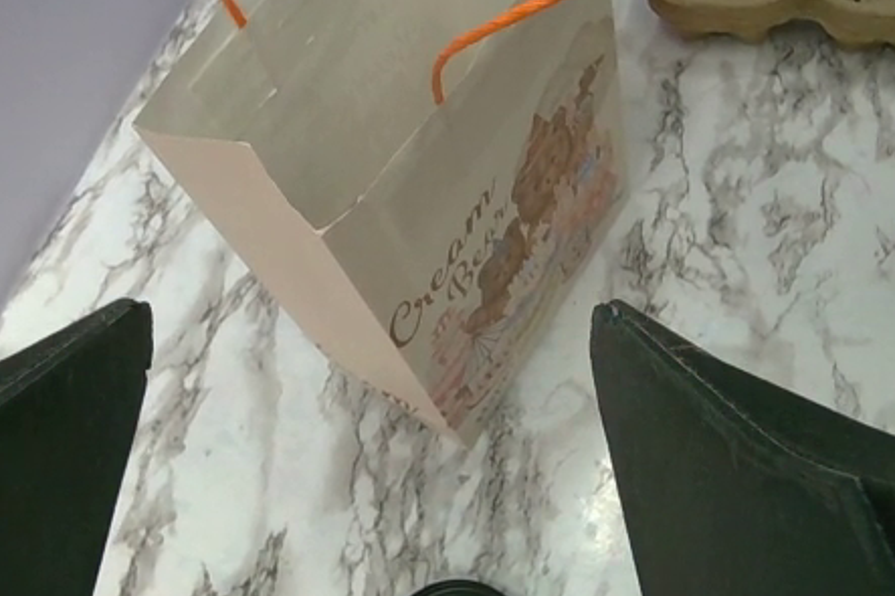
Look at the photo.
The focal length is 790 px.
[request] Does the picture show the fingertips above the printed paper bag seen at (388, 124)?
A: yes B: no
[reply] B
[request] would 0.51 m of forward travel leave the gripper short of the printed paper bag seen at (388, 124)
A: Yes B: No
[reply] B
